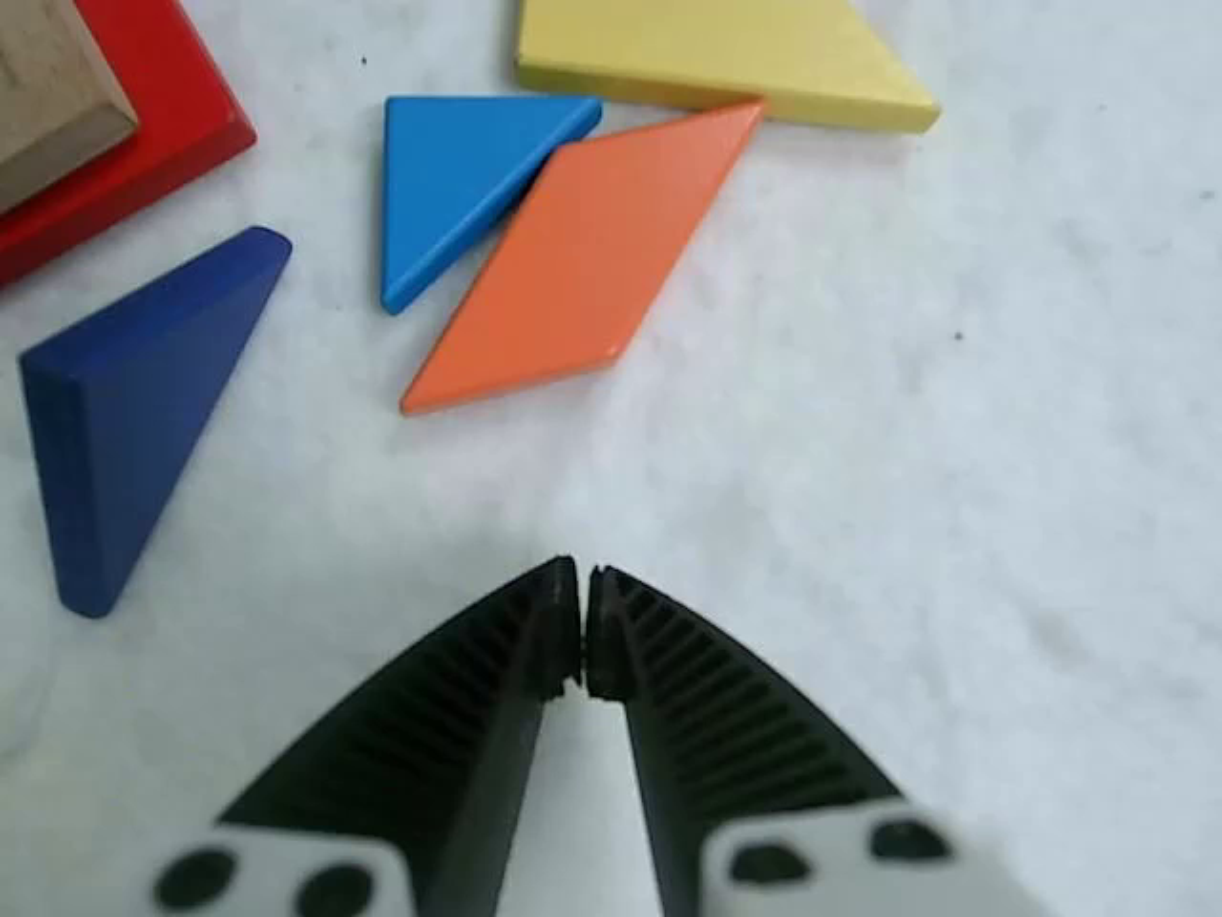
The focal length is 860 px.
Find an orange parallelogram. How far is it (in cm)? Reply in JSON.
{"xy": [583, 258], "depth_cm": 13.2}
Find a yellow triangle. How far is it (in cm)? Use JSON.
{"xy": [715, 58], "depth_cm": 13.8}
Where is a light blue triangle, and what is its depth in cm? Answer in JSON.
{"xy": [451, 182], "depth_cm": 13.4}
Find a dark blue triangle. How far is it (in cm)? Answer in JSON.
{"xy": [134, 409], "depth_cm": 11.8}
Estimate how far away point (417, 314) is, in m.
0.140
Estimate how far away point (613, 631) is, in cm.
11.3
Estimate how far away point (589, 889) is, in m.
0.132
